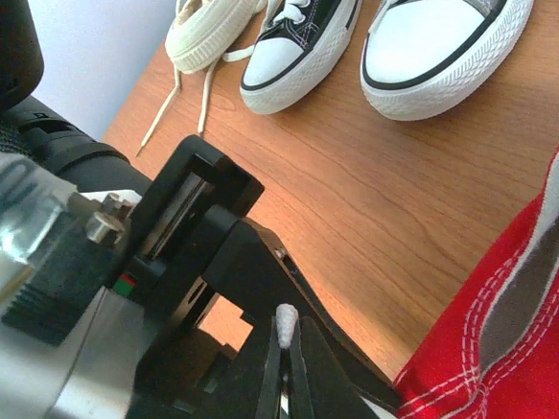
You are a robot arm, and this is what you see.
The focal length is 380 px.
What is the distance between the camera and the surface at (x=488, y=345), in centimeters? ~12.4 cm.
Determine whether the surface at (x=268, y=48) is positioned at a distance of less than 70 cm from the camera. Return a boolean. True
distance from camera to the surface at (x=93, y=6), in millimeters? ~578 mm.
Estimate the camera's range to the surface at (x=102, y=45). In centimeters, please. ~60.6 cm.
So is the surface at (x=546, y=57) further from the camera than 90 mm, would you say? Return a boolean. True
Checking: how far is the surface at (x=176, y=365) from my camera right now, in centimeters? ~12.4 cm.
